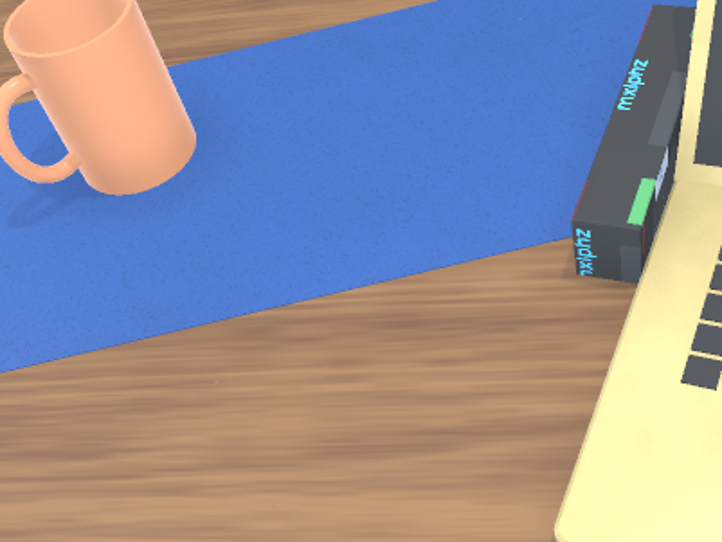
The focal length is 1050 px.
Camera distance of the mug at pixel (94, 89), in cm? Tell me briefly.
It's about 60.0 cm away.
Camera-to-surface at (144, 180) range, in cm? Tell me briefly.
Somewhere near 65.3 cm.
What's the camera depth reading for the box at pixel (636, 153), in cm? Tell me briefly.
Close to 52.7 cm.
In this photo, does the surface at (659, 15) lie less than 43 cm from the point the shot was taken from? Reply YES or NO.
NO
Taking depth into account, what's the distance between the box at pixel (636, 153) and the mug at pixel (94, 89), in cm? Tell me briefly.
It's about 30.0 cm.
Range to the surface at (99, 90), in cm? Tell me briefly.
60.2 cm or so.
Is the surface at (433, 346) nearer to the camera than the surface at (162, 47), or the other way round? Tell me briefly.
The surface at (433, 346).
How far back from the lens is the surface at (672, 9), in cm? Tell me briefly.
I'd say 59.5 cm.
